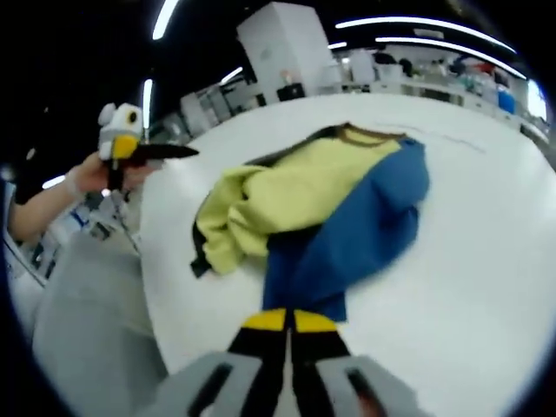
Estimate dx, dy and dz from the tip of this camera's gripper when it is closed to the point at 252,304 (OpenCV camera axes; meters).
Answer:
(-0.040, 0.011, 0.015)

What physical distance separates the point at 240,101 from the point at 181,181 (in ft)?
18.245

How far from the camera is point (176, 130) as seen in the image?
4.347 meters

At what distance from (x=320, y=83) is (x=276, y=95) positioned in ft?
2.483

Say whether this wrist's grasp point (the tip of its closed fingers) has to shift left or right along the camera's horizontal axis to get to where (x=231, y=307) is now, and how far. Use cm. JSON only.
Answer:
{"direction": "left", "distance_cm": 6.0}

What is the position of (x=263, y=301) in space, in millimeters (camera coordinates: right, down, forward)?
(-17, 58, 129)

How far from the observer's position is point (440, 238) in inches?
4.79

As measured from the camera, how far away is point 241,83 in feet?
13.402

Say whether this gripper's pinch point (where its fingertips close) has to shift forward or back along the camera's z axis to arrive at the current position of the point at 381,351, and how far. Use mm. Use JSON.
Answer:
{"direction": "back", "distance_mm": 42}

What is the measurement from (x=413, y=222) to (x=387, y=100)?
751 mm

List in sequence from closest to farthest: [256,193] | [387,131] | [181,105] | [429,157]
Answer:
1. [256,193]
2. [429,157]
3. [387,131]
4. [181,105]

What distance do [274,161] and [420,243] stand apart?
222 mm

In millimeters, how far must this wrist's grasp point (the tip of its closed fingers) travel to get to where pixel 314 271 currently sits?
28

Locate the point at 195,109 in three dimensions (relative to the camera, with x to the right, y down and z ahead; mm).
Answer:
(-2791, -3598, 4299)

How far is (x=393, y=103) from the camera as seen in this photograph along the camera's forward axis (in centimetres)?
48.6

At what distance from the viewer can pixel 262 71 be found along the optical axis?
7.281 feet

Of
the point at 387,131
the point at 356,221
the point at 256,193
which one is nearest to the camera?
the point at 356,221

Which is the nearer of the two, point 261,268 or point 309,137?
point 261,268

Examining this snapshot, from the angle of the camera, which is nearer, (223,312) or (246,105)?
(223,312)

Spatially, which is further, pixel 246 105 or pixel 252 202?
pixel 246 105

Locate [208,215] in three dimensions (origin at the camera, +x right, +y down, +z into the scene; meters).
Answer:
(-0.079, -0.011, 0.172)

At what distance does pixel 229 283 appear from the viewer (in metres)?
0.166

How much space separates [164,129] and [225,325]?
6203 millimetres

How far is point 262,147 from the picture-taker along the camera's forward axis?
43.2cm

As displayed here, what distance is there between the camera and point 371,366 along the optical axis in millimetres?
46

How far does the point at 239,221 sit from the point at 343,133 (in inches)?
11.51

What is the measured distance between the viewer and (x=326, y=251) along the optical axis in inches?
4.50
